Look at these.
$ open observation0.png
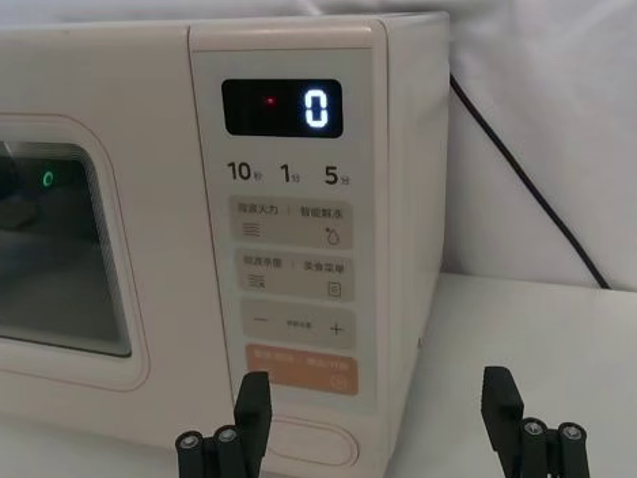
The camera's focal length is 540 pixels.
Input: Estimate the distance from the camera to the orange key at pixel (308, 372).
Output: roughly 27.1 centimeters
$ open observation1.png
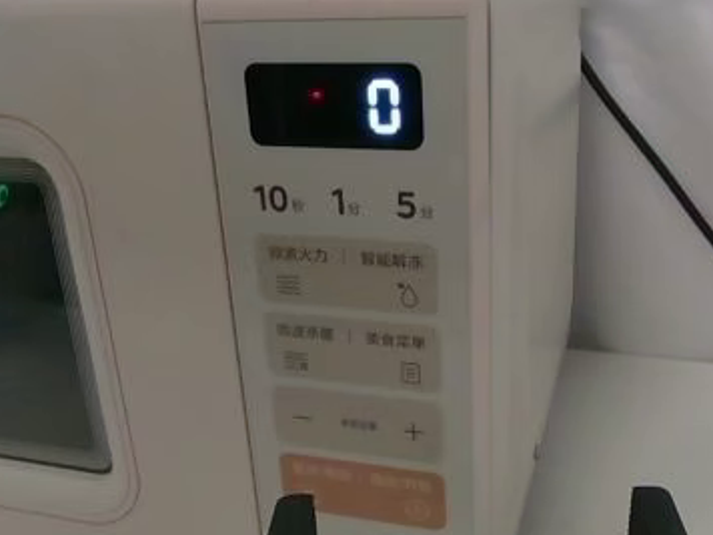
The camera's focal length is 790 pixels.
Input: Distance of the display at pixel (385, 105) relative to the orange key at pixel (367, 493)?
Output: roughly 13.2 centimeters
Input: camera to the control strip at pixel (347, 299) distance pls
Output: roughly 24.5 centimeters
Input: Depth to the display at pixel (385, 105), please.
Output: roughly 21.9 centimeters
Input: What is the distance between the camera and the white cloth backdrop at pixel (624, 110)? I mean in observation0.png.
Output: roughly 42.9 centimeters
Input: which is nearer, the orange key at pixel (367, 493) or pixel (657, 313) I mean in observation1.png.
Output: the orange key at pixel (367, 493)
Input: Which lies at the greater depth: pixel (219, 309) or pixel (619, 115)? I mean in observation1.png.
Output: pixel (619, 115)
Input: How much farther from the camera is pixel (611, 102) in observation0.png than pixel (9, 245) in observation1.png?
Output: 13.7 centimeters
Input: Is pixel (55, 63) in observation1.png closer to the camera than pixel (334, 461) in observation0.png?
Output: yes
